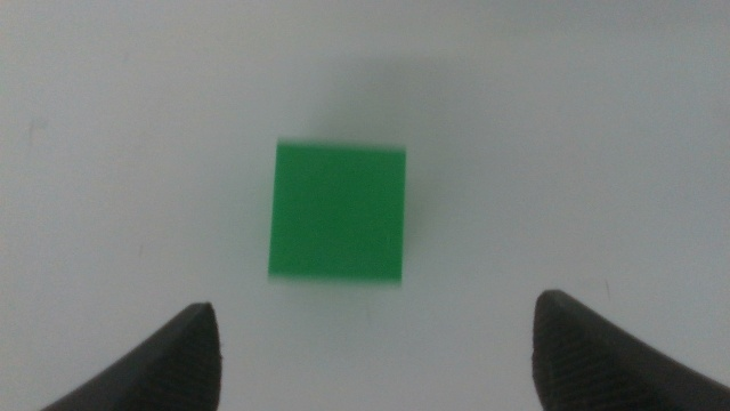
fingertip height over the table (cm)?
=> around 11.9 centimetres
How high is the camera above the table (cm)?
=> around 24.1 centimetres
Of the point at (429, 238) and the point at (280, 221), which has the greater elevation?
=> the point at (280, 221)
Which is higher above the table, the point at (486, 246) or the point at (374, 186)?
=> the point at (374, 186)
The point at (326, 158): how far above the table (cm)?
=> around 5.0 centimetres
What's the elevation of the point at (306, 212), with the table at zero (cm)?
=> around 5.0 centimetres
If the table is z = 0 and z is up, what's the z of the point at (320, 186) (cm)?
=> around 5.0 centimetres
